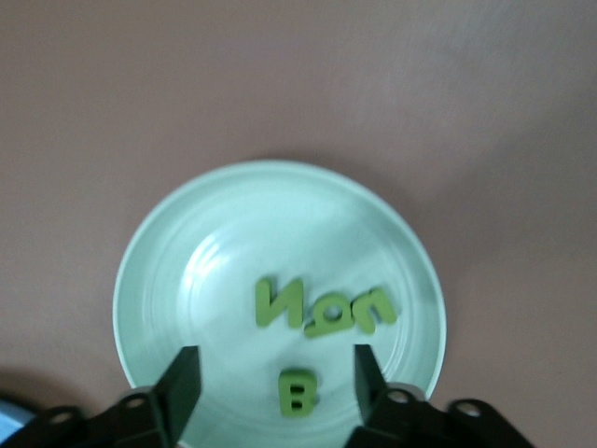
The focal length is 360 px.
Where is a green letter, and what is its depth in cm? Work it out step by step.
Position in the image: (376, 301)
Edge pixels: (356, 319), (389, 303)
Apparent size = sqrt((389 - 356)^2 + (319 - 303)^2) = 37 px
Real size: about 2.5 cm
Distance from the camera = focal length * real size / apparent size = 360 * 2.5 / 37 = 24.3 cm
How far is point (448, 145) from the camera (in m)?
0.230
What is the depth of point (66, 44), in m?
0.242
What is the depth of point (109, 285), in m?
0.266
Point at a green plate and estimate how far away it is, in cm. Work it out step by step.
Position in the image: (283, 221)
Edge pixels: (114, 304), (443, 304)
Apparent size = 443 - 114 = 329 px
Real size: about 20.6 cm
Distance from the camera = focal length * real size / apparent size = 360 * 20.6 / 329 = 22.5 cm
